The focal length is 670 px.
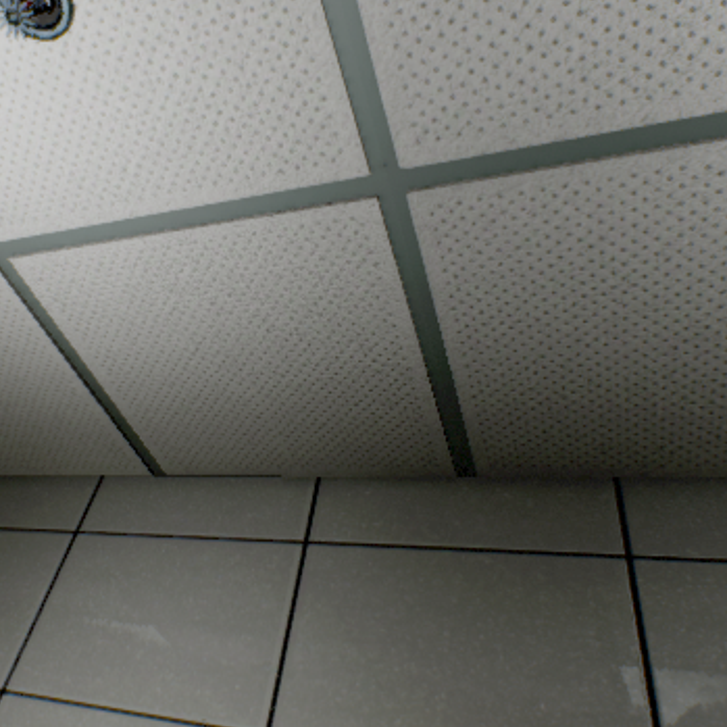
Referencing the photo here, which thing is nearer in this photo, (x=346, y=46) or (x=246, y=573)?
(x=346, y=46)

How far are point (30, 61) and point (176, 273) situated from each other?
1.81ft

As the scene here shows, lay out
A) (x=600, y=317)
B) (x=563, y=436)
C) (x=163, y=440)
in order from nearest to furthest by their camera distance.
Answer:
(x=600, y=317), (x=563, y=436), (x=163, y=440)

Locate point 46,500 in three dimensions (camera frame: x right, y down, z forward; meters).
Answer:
(-1.13, 0.49, 2.29)

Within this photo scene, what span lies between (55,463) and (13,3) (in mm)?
1637

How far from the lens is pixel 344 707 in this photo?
5.38 ft

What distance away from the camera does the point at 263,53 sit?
43.3 inches

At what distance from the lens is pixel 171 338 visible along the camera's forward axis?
169 cm

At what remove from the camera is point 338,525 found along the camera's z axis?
6.45ft

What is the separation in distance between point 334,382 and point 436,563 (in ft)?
1.77

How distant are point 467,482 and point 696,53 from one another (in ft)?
4.05

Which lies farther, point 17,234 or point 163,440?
point 163,440

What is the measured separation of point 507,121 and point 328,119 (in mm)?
310

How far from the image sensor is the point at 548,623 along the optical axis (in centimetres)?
168

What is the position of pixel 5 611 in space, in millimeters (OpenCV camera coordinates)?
(-1124, 770, 2014)

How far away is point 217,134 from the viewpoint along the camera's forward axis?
1.23 m

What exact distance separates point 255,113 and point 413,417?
92 centimetres

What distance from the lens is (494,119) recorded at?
1159mm

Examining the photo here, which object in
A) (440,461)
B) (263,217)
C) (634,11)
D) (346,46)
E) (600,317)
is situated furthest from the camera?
(440,461)

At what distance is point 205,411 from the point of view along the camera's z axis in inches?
75.1

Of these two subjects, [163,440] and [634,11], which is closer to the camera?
[634,11]

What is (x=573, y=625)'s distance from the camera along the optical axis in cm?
166

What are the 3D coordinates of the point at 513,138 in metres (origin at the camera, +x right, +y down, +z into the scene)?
(0.25, -0.40, 1.18)
